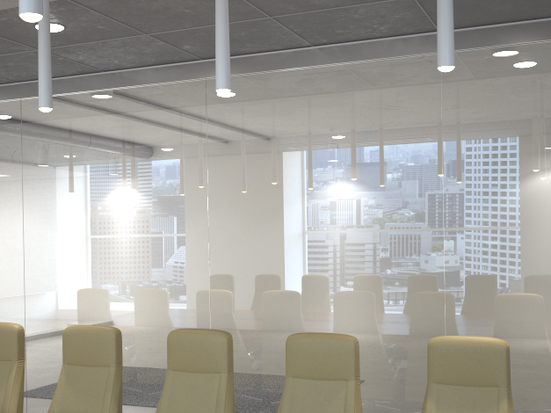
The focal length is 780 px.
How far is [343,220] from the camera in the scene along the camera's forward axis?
20.6 feet

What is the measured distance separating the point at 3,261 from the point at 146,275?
163cm

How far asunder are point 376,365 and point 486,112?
83.4 inches

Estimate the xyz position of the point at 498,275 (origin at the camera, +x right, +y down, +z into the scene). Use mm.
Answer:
(1652, 513, 5807)

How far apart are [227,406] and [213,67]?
3.19 meters

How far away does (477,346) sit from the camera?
13.7ft

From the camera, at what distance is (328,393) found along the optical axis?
4395 millimetres

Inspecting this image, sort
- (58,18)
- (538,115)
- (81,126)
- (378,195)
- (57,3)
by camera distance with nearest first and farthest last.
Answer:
1. (57,3)
2. (58,18)
3. (538,115)
4. (378,195)
5. (81,126)

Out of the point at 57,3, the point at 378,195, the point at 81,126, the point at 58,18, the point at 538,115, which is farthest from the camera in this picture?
the point at 81,126

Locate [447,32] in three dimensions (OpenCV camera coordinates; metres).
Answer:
(0.69, -0.70, 3.18)

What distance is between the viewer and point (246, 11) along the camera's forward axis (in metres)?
5.36

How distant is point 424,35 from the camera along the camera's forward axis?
604 cm

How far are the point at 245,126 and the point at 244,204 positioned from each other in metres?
0.65

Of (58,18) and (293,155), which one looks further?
(293,155)

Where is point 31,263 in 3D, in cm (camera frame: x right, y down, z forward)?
(-235, 54, 741)

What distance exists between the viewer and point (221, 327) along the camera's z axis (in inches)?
261

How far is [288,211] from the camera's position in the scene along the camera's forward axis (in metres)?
6.44

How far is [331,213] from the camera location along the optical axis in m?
6.30

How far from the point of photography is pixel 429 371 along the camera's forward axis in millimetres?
4285

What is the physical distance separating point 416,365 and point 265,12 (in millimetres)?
2871

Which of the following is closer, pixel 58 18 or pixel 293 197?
pixel 58 18

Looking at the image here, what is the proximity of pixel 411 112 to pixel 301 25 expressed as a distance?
110cm

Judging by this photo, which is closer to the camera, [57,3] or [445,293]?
[57,3]
